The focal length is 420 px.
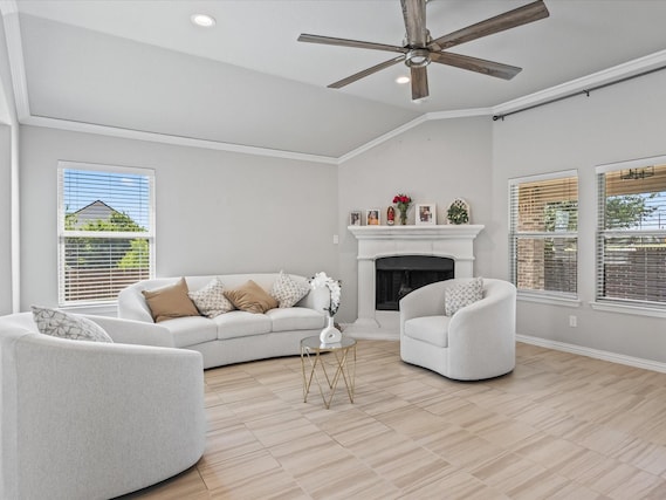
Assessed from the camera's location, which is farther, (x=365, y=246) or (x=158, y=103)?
(x=365, y=246)

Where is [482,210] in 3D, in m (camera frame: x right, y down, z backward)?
(1.93, -0.51, -5.30)

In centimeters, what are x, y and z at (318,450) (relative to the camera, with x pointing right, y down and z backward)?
(-8, 122, -254)

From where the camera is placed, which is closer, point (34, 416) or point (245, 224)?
point (34, 416)

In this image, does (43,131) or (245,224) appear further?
(245,224)

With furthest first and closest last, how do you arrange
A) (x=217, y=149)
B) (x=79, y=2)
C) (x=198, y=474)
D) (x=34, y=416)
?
1. (x=217, y=149)
2. (x=79, y=2)
3. (x=198, y=474)
4. (x=34, y=416)

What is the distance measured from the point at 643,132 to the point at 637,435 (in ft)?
9.33

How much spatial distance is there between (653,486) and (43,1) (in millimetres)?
4741

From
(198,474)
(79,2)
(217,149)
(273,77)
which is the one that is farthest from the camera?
(217,149)

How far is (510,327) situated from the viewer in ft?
12.7

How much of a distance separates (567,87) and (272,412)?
14.3ft

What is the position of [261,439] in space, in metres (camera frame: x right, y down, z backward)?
(-0.46, 1.22, -2.69)

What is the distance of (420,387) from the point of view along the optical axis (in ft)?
11.9

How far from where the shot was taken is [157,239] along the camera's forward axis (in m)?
4.89

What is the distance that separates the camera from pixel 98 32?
336 cm

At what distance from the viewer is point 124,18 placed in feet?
10.3

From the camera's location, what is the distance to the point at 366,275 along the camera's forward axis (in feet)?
18.8

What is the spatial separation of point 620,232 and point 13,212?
5.67m

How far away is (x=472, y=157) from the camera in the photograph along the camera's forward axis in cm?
532

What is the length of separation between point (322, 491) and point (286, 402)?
1239 millimetres

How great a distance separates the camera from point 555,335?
15.5 feet

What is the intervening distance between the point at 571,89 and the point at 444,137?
1543mm

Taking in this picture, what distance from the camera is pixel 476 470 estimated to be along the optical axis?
2.28 metres
